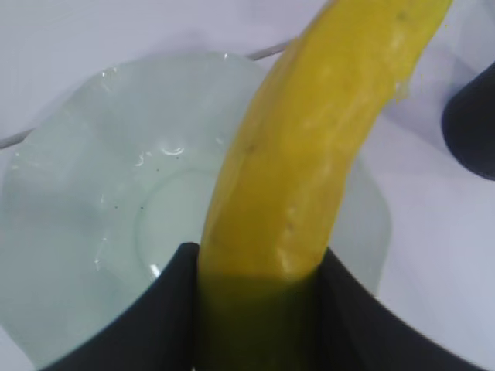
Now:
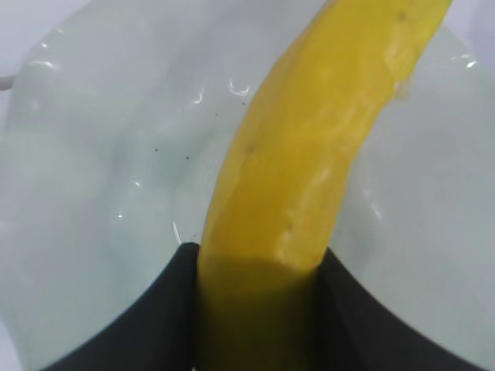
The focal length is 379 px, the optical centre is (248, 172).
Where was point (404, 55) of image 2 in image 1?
moved
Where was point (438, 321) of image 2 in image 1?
hidden
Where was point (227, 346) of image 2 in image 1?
moved
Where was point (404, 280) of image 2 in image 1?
hidden
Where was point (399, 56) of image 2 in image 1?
moved
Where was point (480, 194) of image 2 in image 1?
[376, 200]
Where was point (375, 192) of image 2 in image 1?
hidden
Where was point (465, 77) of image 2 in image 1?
hidden
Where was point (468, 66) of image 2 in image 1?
hidden
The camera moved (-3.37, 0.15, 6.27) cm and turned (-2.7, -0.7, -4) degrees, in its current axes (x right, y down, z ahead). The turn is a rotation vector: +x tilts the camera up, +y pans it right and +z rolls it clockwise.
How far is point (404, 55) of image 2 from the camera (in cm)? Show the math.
Same point in image 1: it moved, so can't triangulate
Depth by eye ≈ 10.0 cm
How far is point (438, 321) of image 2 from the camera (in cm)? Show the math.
Same point in image 1: hidden, so can't triangulate
Depth by eye ≈ 19.5 cm
